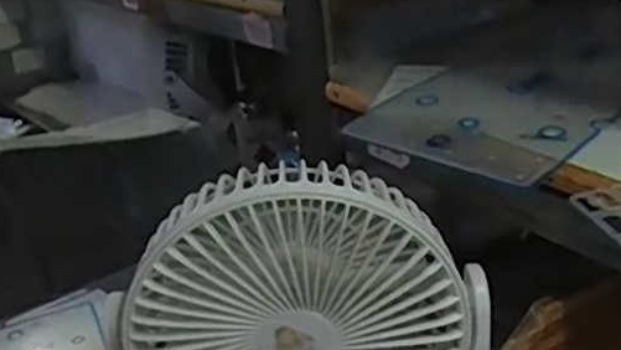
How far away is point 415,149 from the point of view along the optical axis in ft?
1.154

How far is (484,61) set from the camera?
1.483 ft

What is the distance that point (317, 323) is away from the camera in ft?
1.165

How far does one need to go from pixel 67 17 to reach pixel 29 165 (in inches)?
29.20

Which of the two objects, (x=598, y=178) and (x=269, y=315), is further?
(x=269, y=315)

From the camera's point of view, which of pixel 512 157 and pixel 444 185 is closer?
pixel 512 157

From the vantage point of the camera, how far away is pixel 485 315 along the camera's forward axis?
0.370m

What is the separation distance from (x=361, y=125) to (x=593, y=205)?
128 millimetres

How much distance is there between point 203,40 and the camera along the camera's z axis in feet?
3.049

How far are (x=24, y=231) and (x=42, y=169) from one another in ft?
0.234

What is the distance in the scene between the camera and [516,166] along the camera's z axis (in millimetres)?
325

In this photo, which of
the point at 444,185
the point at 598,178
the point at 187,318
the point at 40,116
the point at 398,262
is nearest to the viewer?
the point at 598,178

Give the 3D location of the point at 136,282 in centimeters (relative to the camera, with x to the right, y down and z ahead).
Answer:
(-8.1, 5.0, 34.2)

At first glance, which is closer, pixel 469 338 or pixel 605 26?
pixel 469 338

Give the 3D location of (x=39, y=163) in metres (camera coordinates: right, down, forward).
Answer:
(-0.244, -0.011, 0.664)

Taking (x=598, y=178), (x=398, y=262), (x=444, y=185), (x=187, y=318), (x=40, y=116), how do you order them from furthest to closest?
(x=40, y=116) → (x=444, y=185) → (x=398, y=262) → (x=187, y=318) → (x=598, y=178)

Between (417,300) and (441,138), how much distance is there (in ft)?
0.393

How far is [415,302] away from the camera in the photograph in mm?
434

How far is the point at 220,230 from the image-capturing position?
1.101 ft

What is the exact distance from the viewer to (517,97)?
0.392 metres

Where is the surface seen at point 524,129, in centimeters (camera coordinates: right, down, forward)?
(10.2, -2.1, 35.6)

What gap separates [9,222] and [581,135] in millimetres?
528
